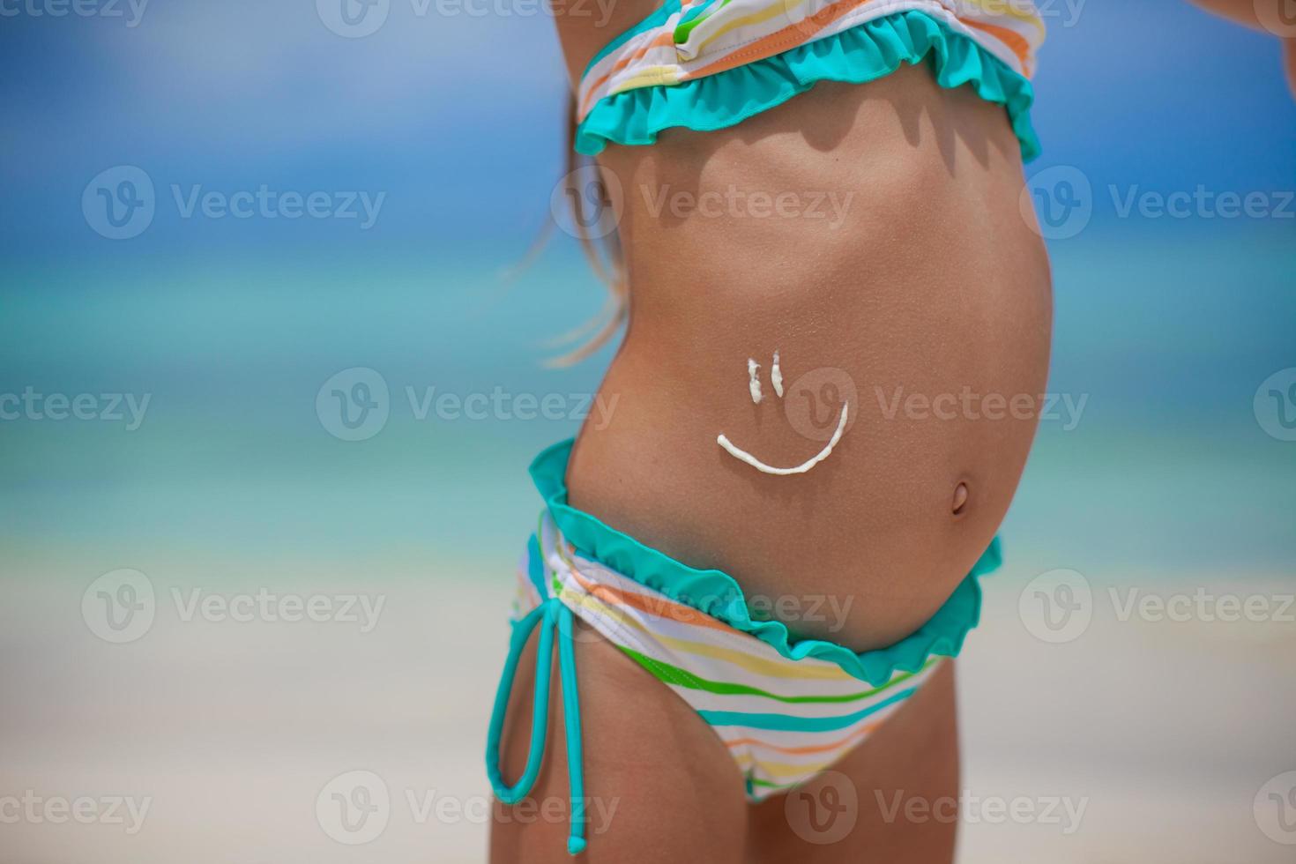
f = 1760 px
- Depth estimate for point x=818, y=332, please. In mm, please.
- 768mm.
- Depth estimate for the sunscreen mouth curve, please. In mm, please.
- 767mm.
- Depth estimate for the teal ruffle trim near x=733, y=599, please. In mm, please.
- 768mm.
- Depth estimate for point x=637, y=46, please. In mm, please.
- 796mm.
